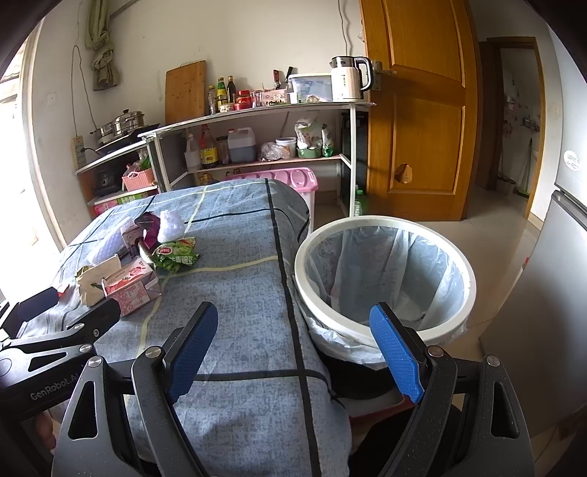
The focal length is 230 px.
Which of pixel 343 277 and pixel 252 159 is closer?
pixel 343 277

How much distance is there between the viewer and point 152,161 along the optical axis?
0.961m

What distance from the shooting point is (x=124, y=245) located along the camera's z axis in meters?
0.319

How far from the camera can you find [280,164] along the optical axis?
4.381 ft

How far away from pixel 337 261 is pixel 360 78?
89.9 centimetres

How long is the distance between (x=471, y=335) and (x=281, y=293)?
33.63 inches

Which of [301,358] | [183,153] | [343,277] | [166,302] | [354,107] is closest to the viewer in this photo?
[301,358]

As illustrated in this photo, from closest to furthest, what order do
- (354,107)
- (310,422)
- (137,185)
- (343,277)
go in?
(310,422) < (343,277) < (354,107) < (137,185)

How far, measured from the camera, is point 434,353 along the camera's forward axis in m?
0.065

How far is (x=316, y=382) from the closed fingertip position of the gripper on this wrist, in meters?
0.086

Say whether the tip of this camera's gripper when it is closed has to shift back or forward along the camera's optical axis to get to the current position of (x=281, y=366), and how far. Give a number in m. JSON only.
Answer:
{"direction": "forward", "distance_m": 0.038}

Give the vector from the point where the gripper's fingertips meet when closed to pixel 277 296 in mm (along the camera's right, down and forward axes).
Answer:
(-16, 15, 104)

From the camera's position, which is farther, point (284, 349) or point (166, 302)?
point (166, 302)

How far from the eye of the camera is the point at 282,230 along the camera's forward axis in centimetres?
35.3

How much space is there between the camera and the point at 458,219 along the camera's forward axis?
129.2 cm

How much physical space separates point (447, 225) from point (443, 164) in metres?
0.419

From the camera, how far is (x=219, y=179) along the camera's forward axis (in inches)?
56.08

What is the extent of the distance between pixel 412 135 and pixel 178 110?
57.03 inches

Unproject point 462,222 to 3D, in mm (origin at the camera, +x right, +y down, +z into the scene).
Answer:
(1232, -174, 1292)

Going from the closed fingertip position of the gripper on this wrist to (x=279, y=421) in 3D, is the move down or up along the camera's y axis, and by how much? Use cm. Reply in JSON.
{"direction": "down", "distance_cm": 9.0}

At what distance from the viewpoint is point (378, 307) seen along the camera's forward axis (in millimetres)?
102

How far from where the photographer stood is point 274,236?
1.083 ft

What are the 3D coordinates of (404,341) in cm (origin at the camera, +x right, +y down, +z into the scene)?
(4.4, 3.7, 7.6)

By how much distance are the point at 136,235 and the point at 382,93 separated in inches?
48.06

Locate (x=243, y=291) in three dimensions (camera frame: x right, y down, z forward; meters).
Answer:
(-0.053, 0.049, 0.240)

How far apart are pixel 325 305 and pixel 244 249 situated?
0.150m
